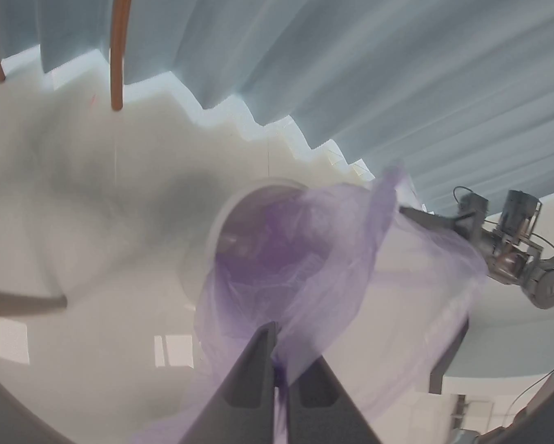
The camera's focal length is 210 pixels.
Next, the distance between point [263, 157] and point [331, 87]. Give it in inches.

About 10.8 in.

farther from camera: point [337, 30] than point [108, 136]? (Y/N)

N.

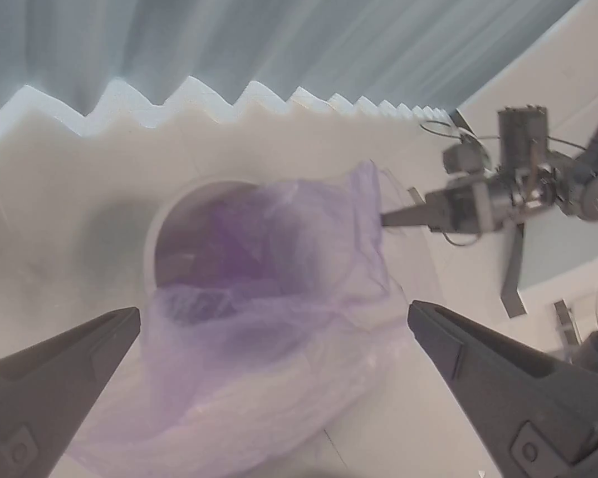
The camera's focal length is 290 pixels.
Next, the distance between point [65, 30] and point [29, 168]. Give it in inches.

About 9.8 in.

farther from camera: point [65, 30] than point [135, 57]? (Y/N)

N.

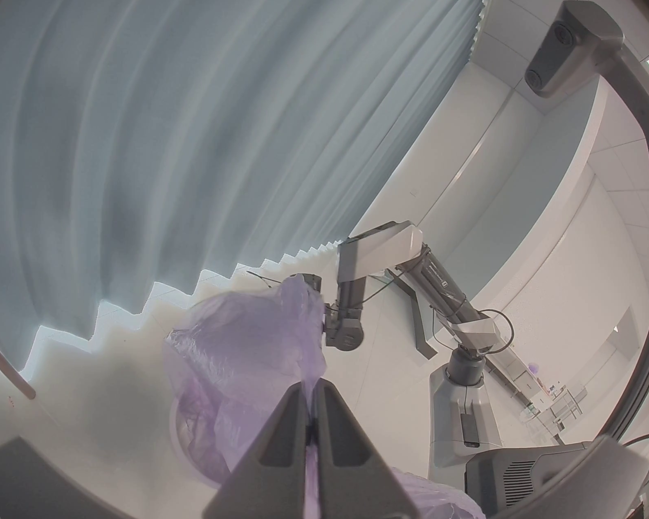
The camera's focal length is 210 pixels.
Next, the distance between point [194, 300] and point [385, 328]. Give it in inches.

About 45.3 in.

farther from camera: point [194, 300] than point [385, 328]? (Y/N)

N.

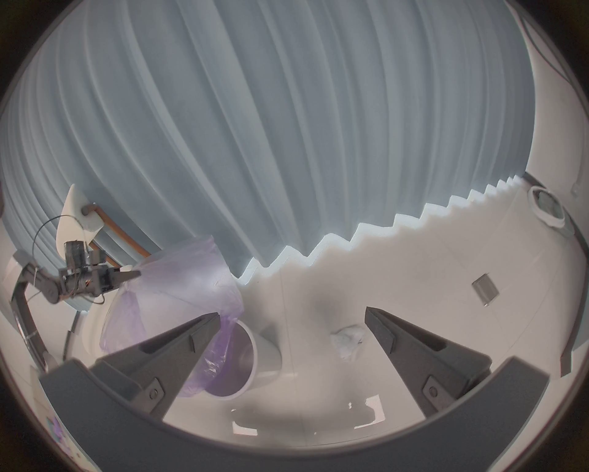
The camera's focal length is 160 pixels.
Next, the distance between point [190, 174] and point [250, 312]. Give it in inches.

About 23.7 in.

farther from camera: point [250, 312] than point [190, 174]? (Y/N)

Y.

